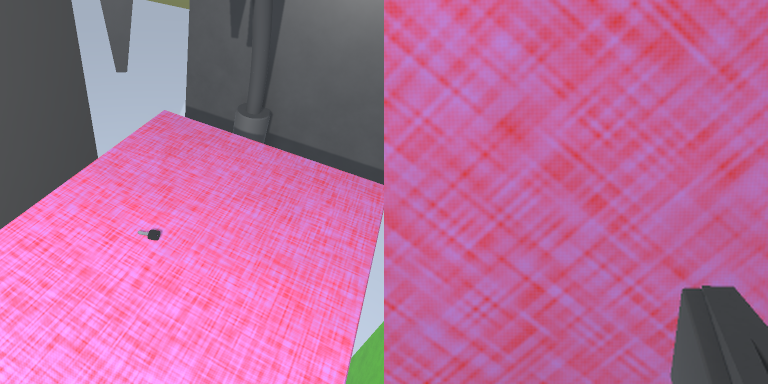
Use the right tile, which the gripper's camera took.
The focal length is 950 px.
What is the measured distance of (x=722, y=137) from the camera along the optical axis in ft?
1.37

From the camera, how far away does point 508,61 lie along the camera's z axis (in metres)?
0.39

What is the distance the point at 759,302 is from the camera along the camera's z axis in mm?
462

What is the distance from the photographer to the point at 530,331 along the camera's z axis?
46.1 centimetres
